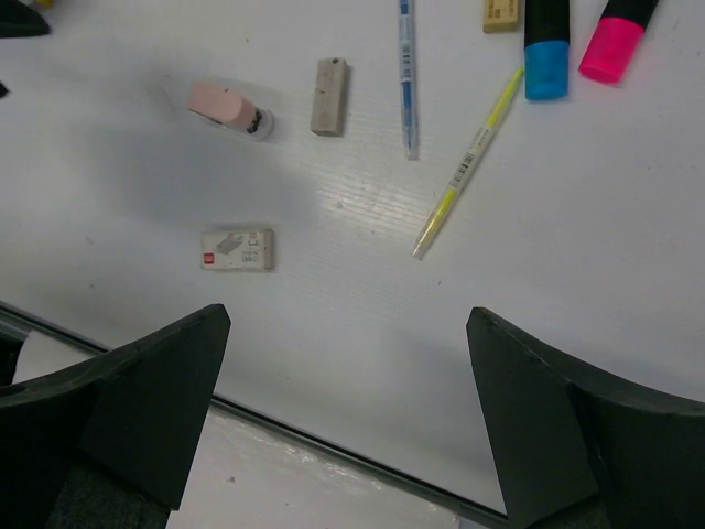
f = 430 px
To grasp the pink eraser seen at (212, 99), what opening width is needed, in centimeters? 2.2 centimeters
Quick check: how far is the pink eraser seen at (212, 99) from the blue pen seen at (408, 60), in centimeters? 14.3 centimeters
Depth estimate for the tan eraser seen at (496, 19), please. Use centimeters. 28.3 centimeters
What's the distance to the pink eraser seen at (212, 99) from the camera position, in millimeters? 312 millimeters
